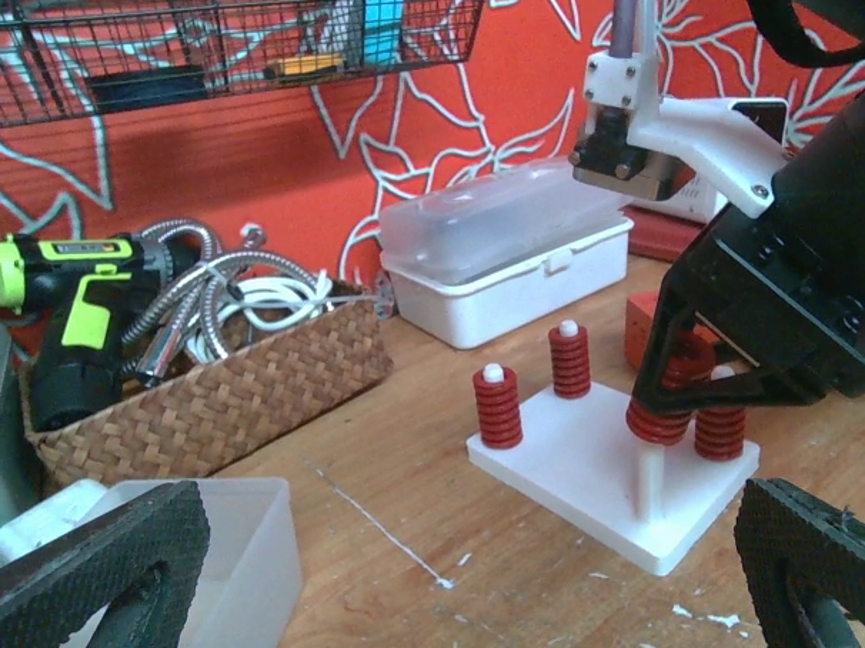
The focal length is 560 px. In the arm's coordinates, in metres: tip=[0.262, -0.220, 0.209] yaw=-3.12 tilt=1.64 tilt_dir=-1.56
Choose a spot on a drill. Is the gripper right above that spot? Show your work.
Drill: at (57, 321)
Where the gripper would land: below the image
Offset right in the image ~ -0.314 m
Offset up in the image ~ 0.296 m
Image right, in the arm's axes = (cos(yaw), sin(yaw)) = (cos(-3.12), sin(-3.12)) = (-1.000, -0.022)
Image up, in the arm's axes = (-sin(yaw), cos(yaw)) = (0.022, -1.000)
Move = offset right * image right + offset up * image up = -0.314 * (-1.000, -0.022) + 0.296 * (0.022, -1.000) = (0.321, -0.289) m
Target = tip + move = (0.262, -0.220) + (0.321, -0.289) = (0.583, -0.509) m
Length of the move = sqrt(0.321**2 + (-0.289)**2) = 0.432 m
Lined up (within 0.02 m)? 0.432 >= 0.02, so no
